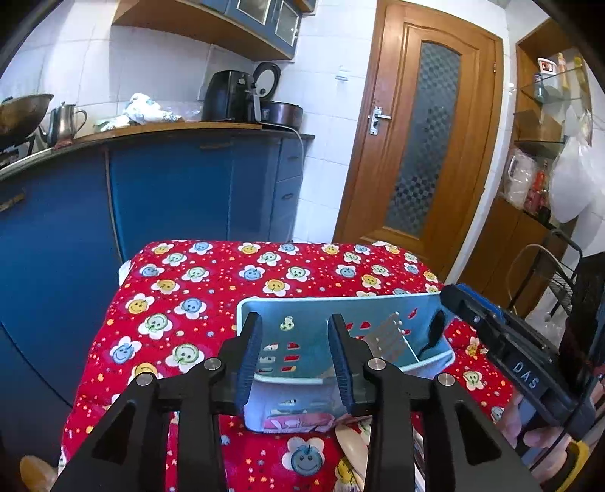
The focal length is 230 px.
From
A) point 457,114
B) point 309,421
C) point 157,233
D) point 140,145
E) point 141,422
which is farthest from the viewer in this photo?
point 457,114

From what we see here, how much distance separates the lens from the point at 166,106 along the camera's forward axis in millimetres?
817

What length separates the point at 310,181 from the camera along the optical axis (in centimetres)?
147.9

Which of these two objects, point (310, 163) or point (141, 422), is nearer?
point (141, 422)

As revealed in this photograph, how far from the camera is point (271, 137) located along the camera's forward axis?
3.061 ft

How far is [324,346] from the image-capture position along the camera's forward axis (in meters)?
0.18

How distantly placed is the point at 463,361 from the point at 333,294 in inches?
9.06

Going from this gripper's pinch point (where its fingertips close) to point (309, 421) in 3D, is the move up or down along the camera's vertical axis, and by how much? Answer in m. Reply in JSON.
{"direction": "down", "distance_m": 0.080}

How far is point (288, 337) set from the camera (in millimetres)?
172

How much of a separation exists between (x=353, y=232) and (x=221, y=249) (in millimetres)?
1207

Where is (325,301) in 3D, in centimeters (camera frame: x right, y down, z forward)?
(2.0, 2.9, 16.1)

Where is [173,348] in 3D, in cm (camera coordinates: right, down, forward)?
(-13.3, 9.5, 21.2)

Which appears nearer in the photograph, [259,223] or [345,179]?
[259,223]

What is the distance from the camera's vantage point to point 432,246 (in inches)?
52.77

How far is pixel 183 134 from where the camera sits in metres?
0.50

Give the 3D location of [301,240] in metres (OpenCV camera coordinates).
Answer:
(0.030, -0.134, 1.694)

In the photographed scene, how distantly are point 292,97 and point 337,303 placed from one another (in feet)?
5.04

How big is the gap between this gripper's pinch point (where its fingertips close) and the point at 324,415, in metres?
0.08

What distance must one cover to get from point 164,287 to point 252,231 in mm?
835

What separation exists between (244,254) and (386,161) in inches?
45.98

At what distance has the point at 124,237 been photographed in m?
0.45

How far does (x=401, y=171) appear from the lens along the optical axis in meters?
1.22

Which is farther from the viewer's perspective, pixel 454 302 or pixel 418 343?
pixel 418 343

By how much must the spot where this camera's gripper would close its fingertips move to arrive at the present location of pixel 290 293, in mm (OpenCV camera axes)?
(-10, 14, 198)

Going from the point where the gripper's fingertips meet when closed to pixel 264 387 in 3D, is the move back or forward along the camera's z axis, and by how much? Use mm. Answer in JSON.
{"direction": "back", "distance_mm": 23}

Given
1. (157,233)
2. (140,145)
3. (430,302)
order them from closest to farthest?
(430,302) < (140,145) < (157,233)

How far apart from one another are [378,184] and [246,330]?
138.2 centimetres
